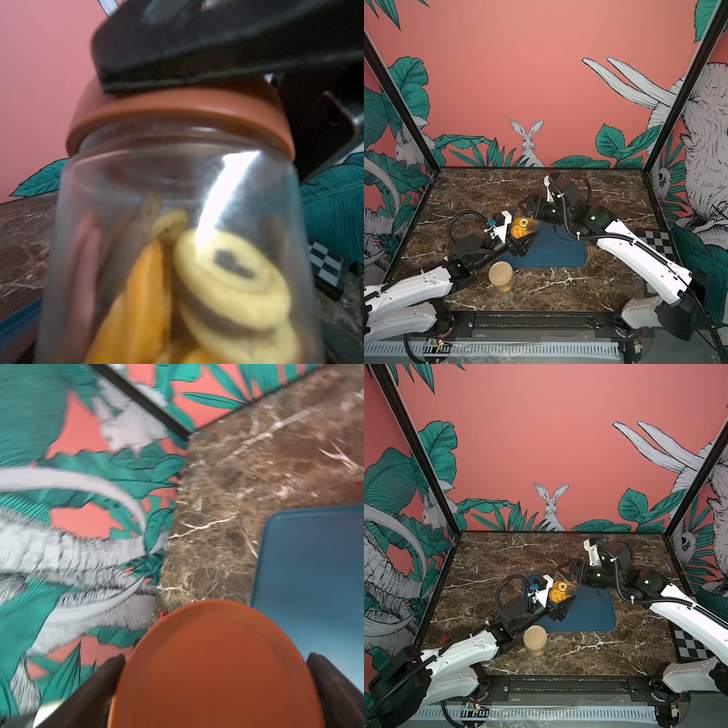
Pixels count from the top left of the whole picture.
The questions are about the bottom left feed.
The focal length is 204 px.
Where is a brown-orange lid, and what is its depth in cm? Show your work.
Position in the image: (216, 678)
Opposite edges: (127, 663), (306, 663)
Apparent size = 306 - 127 = 179 px
Physical size ≈ 7.2 cm
Depth = focal length × physical size / apparent size = 204 × 7.2 / 179 = 8.2 cm
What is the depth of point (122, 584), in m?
0.638
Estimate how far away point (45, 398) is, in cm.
49.1
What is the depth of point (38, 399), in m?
0.482
